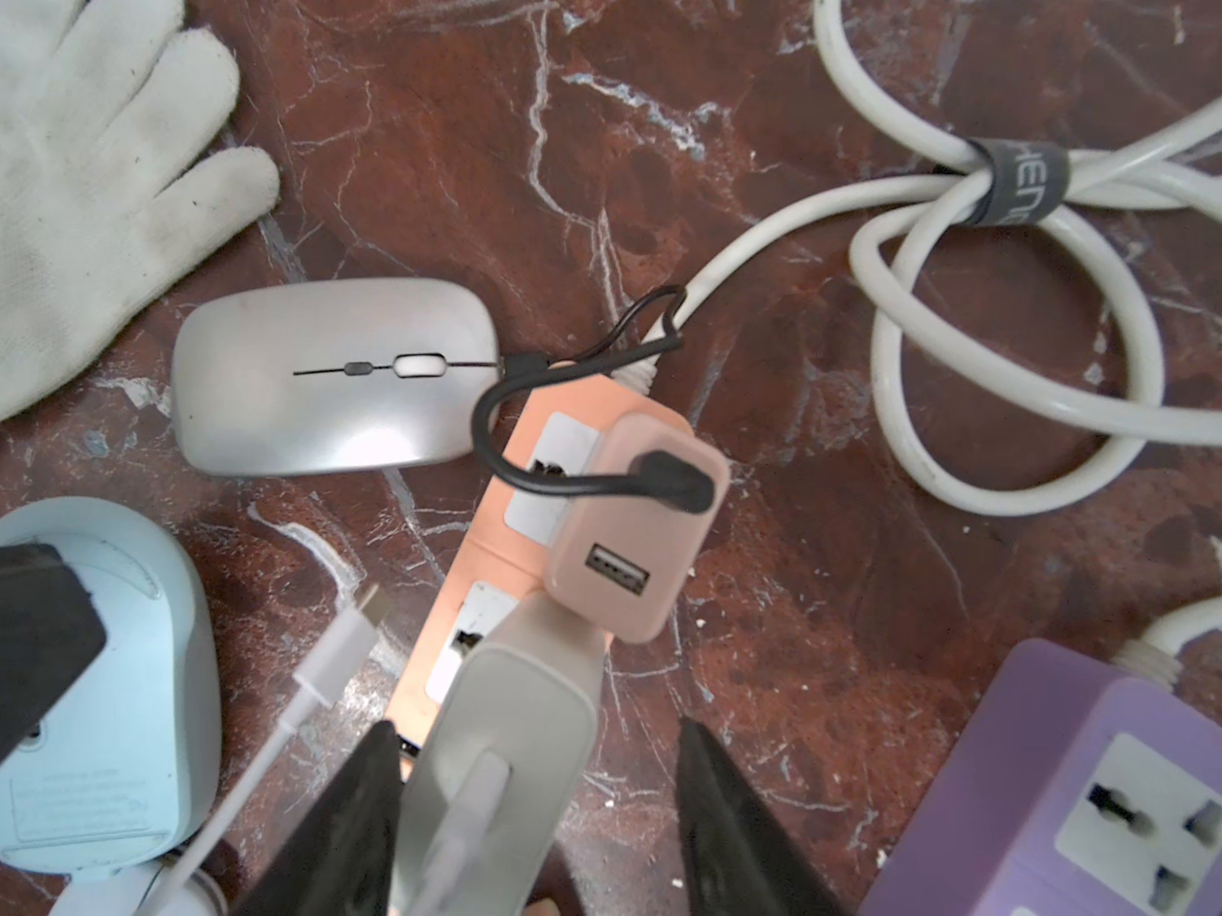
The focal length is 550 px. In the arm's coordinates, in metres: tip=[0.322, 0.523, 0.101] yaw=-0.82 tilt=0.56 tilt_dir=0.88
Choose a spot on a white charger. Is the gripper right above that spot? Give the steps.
White charger: at (508, 701)
Going straight down, the gripper lands at: (537, 744)
Error right in the picture ≈ -0.005 m
Error up in the picture ≈ 0.008 m
Picture right, in the arm's axes = (cos(yaw), sin(yaw)) = (cos(-0.82), sin(-0.82)) = (0.682, -0.731)
Picture up, in the arm's axes = (-sin(yaw), cos(yaw)) = (0.731, 0.682)
Move = error right × picture right + error up × picture up = -0.005 × (0.682, -0.731) + 0.008 × (0.731, 0.682) = (0.002, 0.009) m
New position = tip + move = (0.322, 0.523) + (0.002, 0.009) = (0.324, 0.532) m
Length of the move = √(0.002² + 0.009²) = 0.009 m
Lined up (within 0.02 m)? 0.009 < 0.02, so yes
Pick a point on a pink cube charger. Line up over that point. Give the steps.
Pink cube charger: at (643, 523)
Going straight down, the gripper lands at: (537, 744)
Error right in the picture ≈ 0.020 m
Error up in the picture ≈ 0.035 m
Picture right, in the arm's axes = (cos(yaw), sin(yaw)) = (cos(-0.82), sin(-0.82)) = (0.682, -0.731)
Picture up, in the arm's axes = (-sin(yaw), cos(yaw)) = (0.731, 0.682)
Move = error right × picture right + error up × picture up = 0.020 × (0.682, -0.731) + 0.035 × (0.731, 0.682) = (0.039, 0.009) m
New position = tip + move = (0.322, 0.523) + (0.039, 0.009) = (0.361, 0.532) m
Length of the move = √(0.039² + 0.009²) = 0.040 m
Lined up already (within 0.02 m)? 0.040 ≥ 0.02, so no
